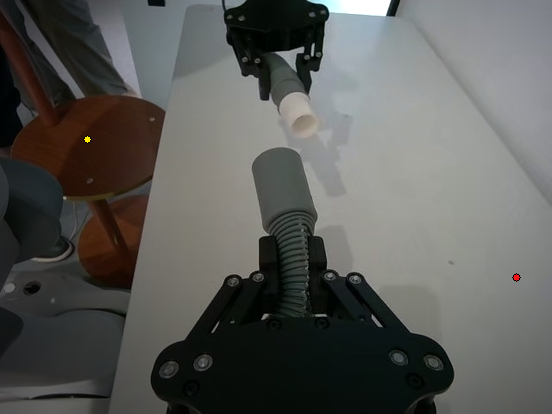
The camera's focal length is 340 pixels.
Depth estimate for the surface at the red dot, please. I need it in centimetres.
33.8 cm

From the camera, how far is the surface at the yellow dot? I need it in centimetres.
74.5 cm

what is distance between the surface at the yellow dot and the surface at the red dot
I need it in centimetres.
80.8 cm

